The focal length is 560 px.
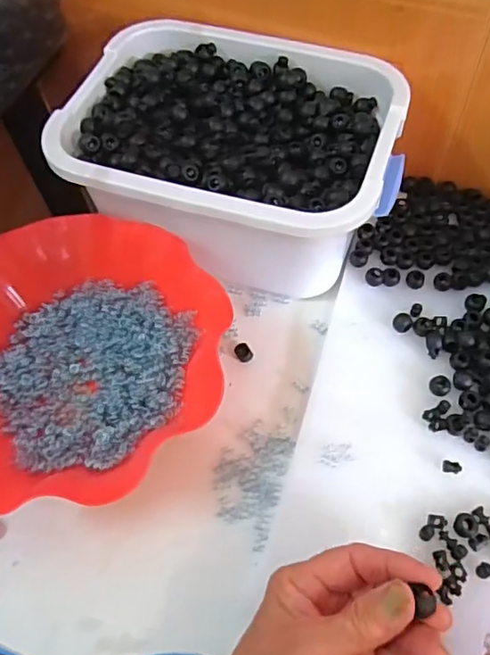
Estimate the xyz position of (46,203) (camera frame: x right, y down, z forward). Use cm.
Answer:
(-21.9, -13.8, 63.3)

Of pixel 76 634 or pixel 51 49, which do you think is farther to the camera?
pixel 51 49

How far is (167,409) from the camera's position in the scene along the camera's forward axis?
1.341 ft

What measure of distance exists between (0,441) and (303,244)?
260 mm

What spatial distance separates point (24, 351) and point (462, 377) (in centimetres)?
34.4

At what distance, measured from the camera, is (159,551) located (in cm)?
38.4

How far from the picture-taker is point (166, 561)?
0.380 metres

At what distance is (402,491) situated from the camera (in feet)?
1.253

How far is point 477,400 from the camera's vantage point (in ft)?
1.331

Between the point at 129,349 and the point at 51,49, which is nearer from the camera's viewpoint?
the point at 129,349

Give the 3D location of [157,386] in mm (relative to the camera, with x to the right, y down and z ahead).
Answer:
(-65, 44, 417)

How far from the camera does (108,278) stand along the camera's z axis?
18.46 inches

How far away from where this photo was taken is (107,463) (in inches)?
15.08

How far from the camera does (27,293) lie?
0.462 metres

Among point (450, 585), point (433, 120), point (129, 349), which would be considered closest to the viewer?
point (450, 585)

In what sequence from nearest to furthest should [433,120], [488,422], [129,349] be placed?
1. [488,422]
2. [129,349]
3. [433,120]

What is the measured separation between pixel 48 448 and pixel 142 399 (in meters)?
0.073

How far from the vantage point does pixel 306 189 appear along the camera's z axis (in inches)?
15.92

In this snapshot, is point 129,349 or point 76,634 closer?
point 76,634

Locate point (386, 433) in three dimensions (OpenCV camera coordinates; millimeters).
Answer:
(103, 77, 403)

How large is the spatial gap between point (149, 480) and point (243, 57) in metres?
0.357

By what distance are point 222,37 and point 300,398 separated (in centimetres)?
31.1

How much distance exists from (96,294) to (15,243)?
0.073 metres
